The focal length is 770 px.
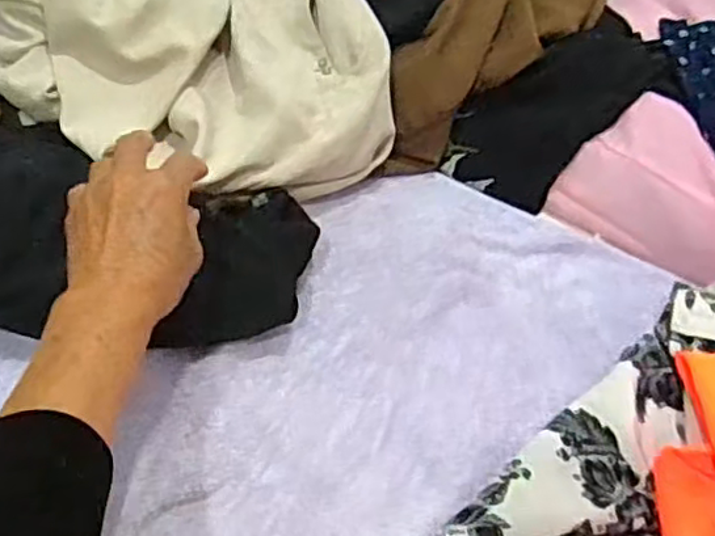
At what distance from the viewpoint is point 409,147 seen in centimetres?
70.6

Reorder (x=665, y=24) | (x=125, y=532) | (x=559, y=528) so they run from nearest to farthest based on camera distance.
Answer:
(x=125, y=532), (x=559, y=528), (x=665, y=24)

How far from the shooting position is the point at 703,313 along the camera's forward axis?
2.046 feet

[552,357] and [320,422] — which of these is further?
[552,357]

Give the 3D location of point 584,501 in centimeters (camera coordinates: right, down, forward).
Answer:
(12.9, 13.8, 50.7)

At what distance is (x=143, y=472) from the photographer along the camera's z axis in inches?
17.79

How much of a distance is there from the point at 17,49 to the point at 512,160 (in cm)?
43.9

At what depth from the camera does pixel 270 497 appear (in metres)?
0.47

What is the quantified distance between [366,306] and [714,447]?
0.23 metres

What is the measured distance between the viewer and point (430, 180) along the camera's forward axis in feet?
2.35

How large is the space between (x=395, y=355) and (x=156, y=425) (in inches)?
7.13

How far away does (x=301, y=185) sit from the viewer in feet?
2.01

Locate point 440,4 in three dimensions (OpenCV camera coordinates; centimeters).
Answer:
(7.0, -24.2, 72.5)

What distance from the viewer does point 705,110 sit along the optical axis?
72.5 cm

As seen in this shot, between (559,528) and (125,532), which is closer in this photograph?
(125,532)

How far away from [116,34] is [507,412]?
40.3 centimetres

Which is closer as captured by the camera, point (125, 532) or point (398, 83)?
point (125, 532)

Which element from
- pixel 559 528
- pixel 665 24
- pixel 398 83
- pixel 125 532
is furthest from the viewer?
pixel 665 24

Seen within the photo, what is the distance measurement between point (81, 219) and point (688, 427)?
0.43 metres

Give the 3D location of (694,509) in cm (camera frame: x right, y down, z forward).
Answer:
(19.2, 14.1, 51.4)

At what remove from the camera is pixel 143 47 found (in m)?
0.59

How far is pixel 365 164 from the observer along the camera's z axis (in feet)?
2.15

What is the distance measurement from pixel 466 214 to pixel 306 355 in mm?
227
